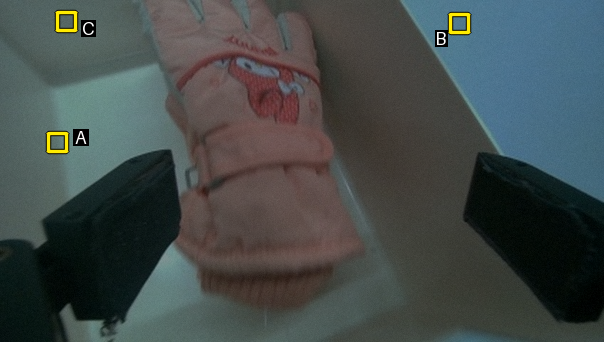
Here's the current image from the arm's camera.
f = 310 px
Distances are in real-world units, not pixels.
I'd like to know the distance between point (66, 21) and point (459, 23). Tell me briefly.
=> Roughly 0.361 m in a straight line.
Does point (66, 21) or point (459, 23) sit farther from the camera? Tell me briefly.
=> Point (459, 23) is the farther one.
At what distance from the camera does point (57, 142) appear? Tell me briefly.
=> It's about 0.230 m away.
